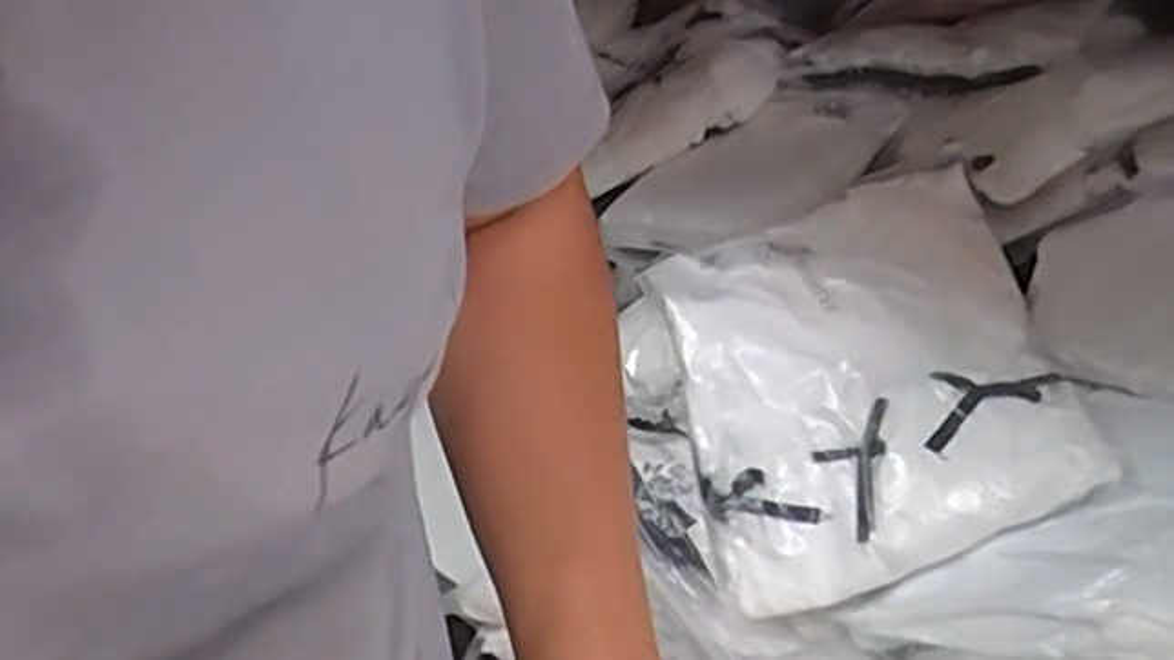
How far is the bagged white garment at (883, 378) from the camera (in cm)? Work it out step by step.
Edge pixels: (702, 552), (1071, 386)
True size ≈ 25.2 cm
Size in the image = √((1071 − 702)² + (552 − 386)²) = 405 px
Focal length ≈ 1090 px
Distance = focal length × true size / size in the image = 1090 × 25.2 / 405 = 67.8 cm
